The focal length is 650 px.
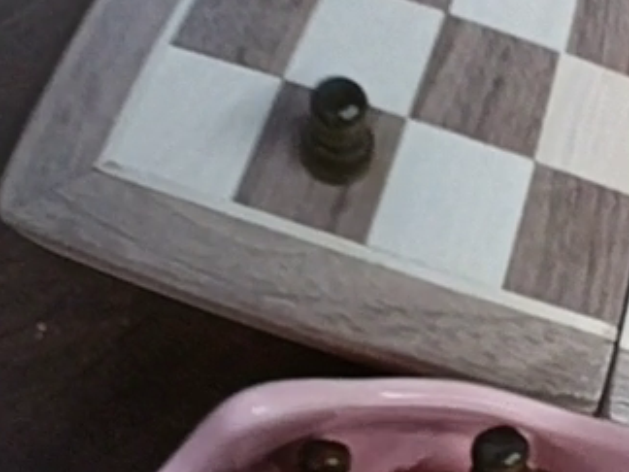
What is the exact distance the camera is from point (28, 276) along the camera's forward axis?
162 millimetres

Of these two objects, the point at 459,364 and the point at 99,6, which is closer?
the point at 459,364

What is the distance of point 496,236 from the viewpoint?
0.135 meters

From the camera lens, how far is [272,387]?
9.5cm

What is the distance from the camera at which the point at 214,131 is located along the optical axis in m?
0.143

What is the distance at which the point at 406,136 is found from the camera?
14.1 cm

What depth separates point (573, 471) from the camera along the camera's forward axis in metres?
0.119

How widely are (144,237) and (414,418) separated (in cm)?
6.7

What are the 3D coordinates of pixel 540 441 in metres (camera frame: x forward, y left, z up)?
(0.116, -0.042, -0.040)

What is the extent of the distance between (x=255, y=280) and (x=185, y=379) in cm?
3.8

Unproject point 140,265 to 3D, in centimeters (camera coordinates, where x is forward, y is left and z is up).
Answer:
(13.6, 3.7, -0.6)

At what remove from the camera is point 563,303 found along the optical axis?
0.131 meters

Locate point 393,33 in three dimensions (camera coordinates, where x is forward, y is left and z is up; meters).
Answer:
(0.148, -0.018, 0.047)

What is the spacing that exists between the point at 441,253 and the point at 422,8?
6.0cm

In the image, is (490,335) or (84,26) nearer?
(490,335)

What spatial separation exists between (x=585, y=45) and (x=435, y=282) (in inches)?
2.81

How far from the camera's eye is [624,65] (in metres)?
0.145

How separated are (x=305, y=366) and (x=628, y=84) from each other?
0.104m

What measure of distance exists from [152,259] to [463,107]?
0.249 feet

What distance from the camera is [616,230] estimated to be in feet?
0.441
